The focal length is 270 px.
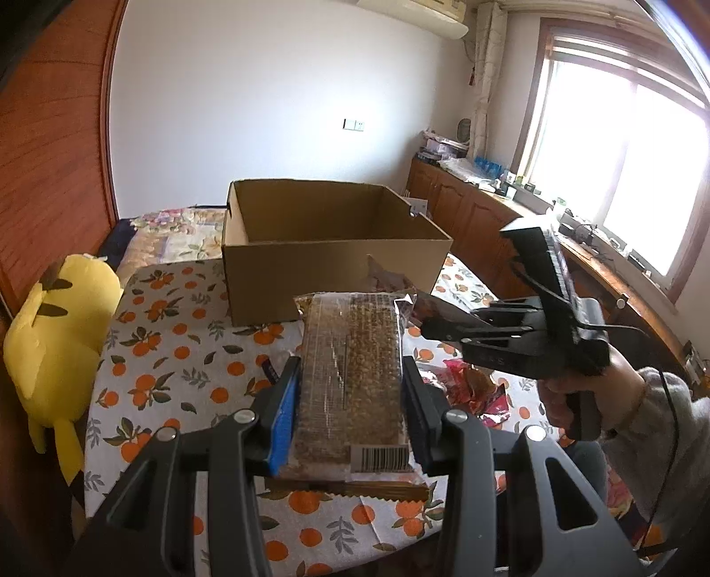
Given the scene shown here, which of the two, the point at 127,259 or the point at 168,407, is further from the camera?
the point at 127,259

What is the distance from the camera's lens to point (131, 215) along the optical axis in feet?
5.059

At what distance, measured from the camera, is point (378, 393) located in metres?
0.103

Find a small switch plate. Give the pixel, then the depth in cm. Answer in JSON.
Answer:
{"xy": [352, 124], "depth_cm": 179.7}

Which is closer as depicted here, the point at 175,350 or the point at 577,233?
the point at 175,350

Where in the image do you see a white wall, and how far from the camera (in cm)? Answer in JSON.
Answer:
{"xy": [266, 98], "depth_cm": 145.8}

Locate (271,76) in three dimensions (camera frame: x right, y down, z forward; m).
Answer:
(-0.558, -1.490, 1.357)

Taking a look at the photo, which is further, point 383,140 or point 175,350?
point 383,140

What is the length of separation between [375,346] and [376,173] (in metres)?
2.294

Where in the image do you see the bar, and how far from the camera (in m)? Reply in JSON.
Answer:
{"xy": [351, 369], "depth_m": 0.111}

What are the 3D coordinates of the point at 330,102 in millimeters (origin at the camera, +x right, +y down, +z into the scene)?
(-163, -1404, 1633)

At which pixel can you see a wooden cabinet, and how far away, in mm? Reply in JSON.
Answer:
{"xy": [471, 213], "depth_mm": 1658}

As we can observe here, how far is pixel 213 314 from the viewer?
1.110 feet

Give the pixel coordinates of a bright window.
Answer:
(644, 156)

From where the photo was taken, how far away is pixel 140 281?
35.3 centimetres

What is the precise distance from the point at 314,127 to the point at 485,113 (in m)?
1.338

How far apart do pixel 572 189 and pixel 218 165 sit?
2.524m

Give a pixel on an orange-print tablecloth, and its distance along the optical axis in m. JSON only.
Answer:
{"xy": [178, 369], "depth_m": 0.261}

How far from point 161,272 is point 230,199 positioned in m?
0.181

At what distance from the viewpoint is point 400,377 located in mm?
106

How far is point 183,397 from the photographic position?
9.29 inches

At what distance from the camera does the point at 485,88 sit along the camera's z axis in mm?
1473

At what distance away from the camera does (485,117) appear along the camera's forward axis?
1.631 m
